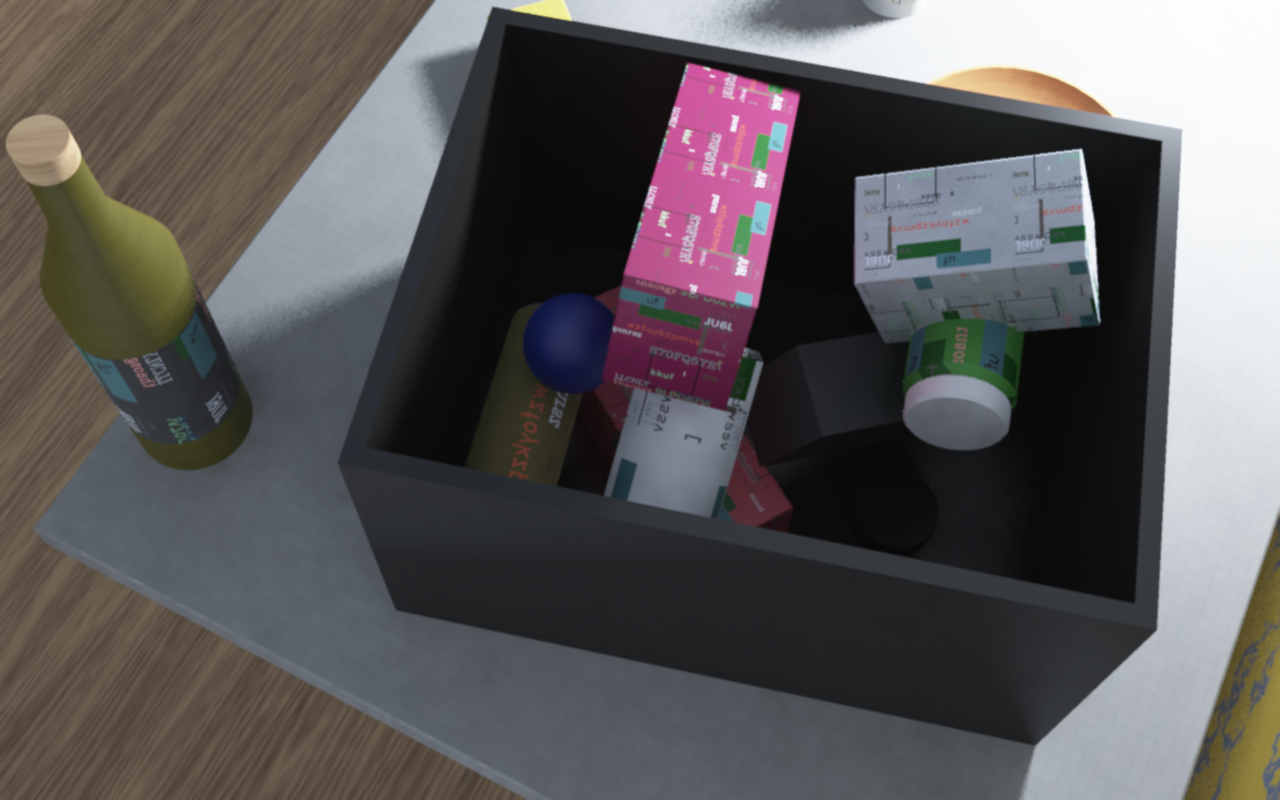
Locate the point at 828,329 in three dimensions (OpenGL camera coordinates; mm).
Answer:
(130, 49, -1008)

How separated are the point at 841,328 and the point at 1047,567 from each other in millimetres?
220

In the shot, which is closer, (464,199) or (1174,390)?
(464,199)

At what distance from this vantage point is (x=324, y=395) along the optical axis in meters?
0.981

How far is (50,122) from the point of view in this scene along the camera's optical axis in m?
0.709

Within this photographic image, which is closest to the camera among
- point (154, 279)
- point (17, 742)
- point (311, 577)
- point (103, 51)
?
point (154, 279)

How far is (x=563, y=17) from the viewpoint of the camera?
42.72 inches

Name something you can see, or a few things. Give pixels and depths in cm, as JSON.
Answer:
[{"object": "ball", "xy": [568, 343], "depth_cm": 80.0}]

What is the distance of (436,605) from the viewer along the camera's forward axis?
34.91 inches

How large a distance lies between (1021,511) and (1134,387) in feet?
0.637

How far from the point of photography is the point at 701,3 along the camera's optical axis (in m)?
1.145

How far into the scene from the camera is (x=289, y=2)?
6.600 ft

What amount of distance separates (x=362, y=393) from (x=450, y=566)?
0.431 ft

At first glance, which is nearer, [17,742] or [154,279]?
[154,279]

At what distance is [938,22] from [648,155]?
0.340 meters

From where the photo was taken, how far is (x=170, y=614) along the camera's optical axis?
160.9 centimetres

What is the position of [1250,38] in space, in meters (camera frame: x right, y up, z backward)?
(0.475, 0.282, -1.139)

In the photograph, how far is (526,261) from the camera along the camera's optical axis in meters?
1.029
